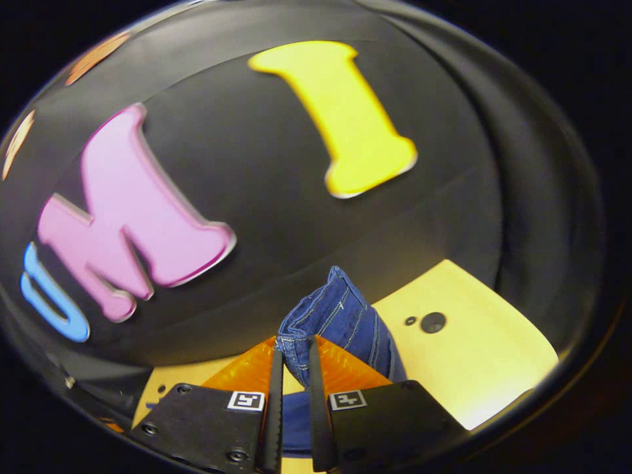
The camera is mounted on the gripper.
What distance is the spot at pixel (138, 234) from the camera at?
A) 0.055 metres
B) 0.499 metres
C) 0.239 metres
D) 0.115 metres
C
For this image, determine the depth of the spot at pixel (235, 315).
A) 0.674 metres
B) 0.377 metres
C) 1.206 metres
B
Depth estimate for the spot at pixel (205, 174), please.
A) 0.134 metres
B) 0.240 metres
B
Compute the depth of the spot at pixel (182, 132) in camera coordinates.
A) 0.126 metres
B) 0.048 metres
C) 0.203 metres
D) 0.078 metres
C
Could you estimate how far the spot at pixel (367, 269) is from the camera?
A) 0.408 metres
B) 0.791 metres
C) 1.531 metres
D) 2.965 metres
A
